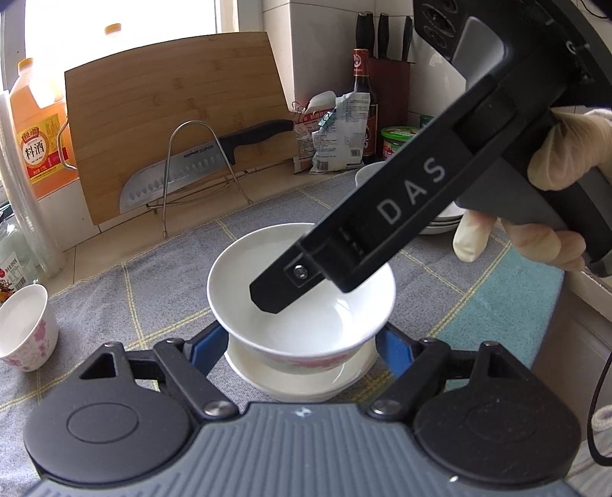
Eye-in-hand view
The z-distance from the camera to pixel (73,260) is 0.345 metres.
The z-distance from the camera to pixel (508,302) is 0.256 metres.
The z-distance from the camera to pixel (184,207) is 0.445 metres.
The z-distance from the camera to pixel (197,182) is 0.388 metres.
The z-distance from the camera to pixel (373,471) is 0.040 metres.
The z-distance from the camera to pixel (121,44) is 0.353 metres.
